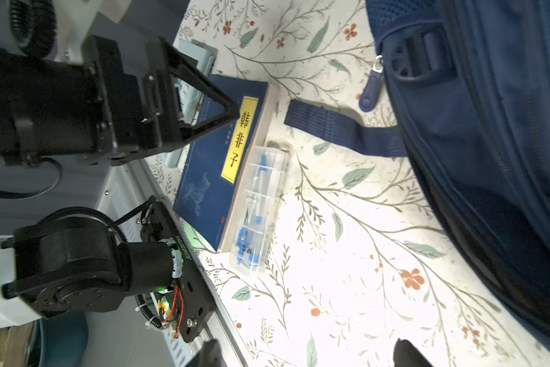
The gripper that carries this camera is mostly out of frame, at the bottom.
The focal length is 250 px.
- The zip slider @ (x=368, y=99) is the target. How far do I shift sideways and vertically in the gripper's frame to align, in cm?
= right by 5.2 and up by 7.1
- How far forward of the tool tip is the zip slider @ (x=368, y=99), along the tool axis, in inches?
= 6.5
